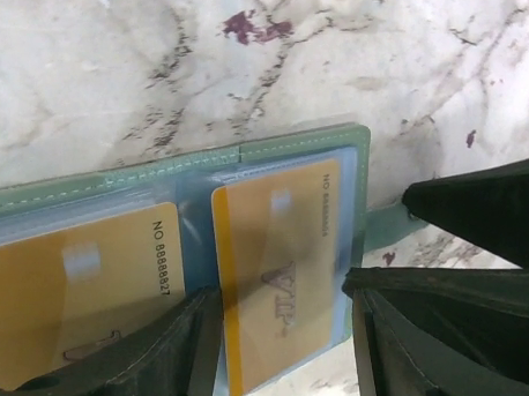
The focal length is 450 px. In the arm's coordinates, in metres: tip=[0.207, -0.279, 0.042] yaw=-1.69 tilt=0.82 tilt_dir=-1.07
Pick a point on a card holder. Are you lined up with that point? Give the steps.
Card holder: at (24, 253)
Spot straight below the gripper: (256, 279)
Offset right in the picture: about -0.066 m
Offset up in the picture: about 0.030 m
Picture right, in the arm's axes = (cos(yaw), sin(yaw)) = (cos(-1.69), sin(-1.69)) = (-0.119, -0.993)
Picture up, in the arm's axes = (-sin(yaw), cos(yaw)) = (0.993, -0.119)
Move = offset right * picture right + offset up * picture up = -0.066 * (-0.119, -0.993) + 0.030 * (0.993, -0.119) = (0.038, 0.062) m
New position = tip + move = (0.207, -0.279) + (0.038, 0.062) = (0.245, -0.217) m
Distance to move = sqrt(0.038^2 + 0.062^2) = 0.073 m
Lined up (within 0.02 m)? 0.073 >= 0.02, so no
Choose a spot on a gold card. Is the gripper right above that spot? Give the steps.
Gold card: at (51, 297)
Spot straight below the gripper: (256, 279)
Offset right in the picture: about -0.063 m
Offset up in the picture: about 0.017 m (measured in the arm's xy plane; from this camera angle, the point appears below the landing spot)
Picture right, in the arm's axes = (cos(yaw), sin(yaw)) = (cos(-1.69), sin(-1.69)) = (-0.119, -0.993)
Picture up, in the arm's axes = (-sin(yaw), cos(yaw)) = (0.993, -0.119)
Move = offset right * picture right + offset up * picture up = -0.063 * (-0.119, -0.993) + 0.017 * (0.993, -0.119) = (0.024, 0.061) m
New position = tip + move = (0.207, -0.279) + (0.024, 0.061) = (0.231, -0.218) m
Distance to move = sqrt(0.024^2 + 0.061^2) = 0.066 m
Lined up (within 0.02 m)? 0.066 >= 0.02, so no
